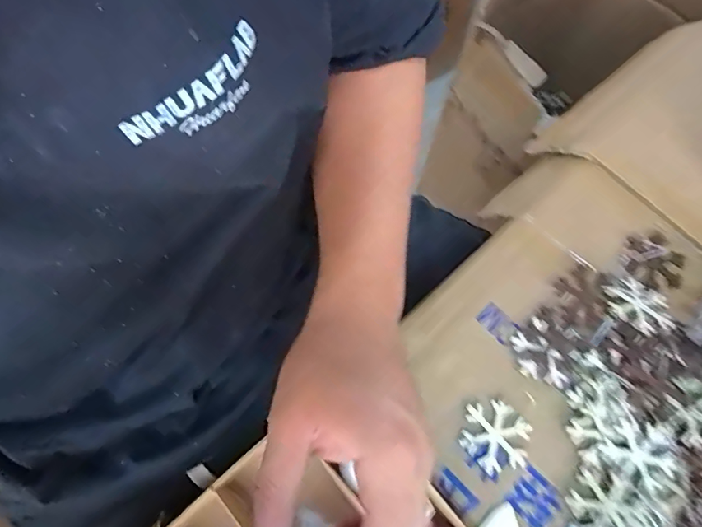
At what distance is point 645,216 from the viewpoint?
0.43 m

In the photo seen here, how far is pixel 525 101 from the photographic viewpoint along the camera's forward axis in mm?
724

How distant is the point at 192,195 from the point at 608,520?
0.36 meters

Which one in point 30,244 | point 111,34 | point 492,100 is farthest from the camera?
point 492,100

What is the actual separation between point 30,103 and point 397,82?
220 mm

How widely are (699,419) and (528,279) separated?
0.16 metres

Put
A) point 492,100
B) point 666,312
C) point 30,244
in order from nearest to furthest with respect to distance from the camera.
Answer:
point 30,244 < point 666,312 < point 492,100

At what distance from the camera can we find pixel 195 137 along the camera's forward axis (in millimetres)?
211

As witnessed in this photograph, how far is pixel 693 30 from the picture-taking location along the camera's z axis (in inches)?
20.34

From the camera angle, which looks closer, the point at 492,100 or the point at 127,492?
the point at 127,492

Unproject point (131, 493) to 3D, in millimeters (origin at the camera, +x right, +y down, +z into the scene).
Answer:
(-185, 194, 392)

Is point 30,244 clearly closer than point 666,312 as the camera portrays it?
Yes

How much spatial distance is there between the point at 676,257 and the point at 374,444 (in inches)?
14.34

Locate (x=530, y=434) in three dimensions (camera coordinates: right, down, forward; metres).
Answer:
(0.143, 0.136, 0.370)

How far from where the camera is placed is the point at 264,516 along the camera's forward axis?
204 millimetres

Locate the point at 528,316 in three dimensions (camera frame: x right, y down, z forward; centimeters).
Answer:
(15.4, 4.6, 40.2)

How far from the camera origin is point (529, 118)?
2.388ft

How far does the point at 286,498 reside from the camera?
0.21 m

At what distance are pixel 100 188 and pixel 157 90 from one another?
0.06 metres

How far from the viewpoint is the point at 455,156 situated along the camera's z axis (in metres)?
0.91

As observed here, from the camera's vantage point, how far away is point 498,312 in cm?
40.5

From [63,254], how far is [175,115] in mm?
91

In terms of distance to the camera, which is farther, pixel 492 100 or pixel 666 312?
pixel 492 100
